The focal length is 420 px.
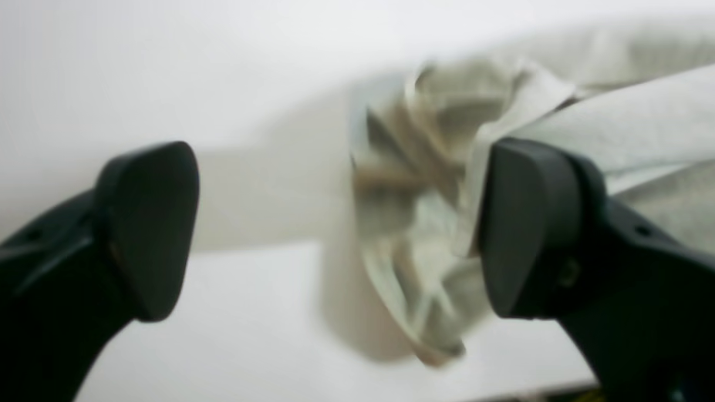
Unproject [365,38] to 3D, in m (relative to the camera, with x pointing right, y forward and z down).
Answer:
(0.004, 0.254, -0.099)

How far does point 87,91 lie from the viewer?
0.819 ft

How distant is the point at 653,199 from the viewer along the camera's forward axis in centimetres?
21.8

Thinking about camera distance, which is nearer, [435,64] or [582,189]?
[582,189]

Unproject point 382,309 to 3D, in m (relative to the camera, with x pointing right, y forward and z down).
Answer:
(0.015, 0.260, 0.067)

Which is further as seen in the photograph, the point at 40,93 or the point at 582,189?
the point at 40,93

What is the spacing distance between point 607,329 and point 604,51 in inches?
9.40

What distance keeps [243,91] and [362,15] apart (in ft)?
0.283

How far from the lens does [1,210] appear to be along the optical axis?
0.247 meters

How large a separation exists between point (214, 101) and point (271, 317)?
138mm

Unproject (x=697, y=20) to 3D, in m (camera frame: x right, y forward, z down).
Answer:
(0.207, 0.255, -0.110)

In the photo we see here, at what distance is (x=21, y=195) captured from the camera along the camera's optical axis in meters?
0.248

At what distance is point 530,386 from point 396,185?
15.1 cm

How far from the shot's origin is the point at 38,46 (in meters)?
0.248

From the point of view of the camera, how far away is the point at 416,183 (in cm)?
24.8

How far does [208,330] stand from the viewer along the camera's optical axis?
25.7 centimetres

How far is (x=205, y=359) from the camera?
0.258m

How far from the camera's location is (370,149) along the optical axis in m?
0.254

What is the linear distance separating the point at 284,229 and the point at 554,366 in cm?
18.7

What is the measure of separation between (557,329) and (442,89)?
0.164 meters
